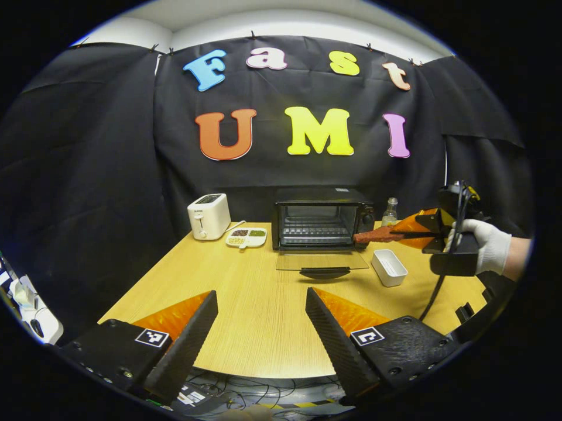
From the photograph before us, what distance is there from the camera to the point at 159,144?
0.723 meters

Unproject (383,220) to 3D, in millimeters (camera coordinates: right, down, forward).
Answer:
(382, 38, 618)

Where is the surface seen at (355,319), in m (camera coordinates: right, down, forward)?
(0.047, 0.075, 0.090)

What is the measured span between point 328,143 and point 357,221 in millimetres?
493

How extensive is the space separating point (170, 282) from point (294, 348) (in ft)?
1.240

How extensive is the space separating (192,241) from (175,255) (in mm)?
116

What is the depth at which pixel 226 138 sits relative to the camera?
0.802m

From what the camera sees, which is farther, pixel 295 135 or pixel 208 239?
pixel 295 135

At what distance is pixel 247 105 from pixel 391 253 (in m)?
0.921

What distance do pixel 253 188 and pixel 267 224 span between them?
0.665 feet

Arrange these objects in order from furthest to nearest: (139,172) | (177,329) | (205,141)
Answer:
(205,141) > (139,172) > (177,329)

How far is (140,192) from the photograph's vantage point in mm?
682

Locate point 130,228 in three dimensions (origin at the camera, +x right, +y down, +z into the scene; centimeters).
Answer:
(-68.1, 9.2, 64.3)

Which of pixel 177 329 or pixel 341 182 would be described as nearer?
pixel 177 329

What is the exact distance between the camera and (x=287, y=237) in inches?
24.41

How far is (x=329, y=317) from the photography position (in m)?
0.095

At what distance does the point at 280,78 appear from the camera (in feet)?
2.395

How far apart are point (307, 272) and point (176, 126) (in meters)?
0.909

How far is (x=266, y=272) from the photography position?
498mm

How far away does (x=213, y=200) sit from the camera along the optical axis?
0.701 meters

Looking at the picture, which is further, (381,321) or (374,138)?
(374,138)

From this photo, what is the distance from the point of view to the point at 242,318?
12.84 inches

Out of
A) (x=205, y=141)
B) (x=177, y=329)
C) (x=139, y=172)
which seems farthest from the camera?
(x=205, y=141)
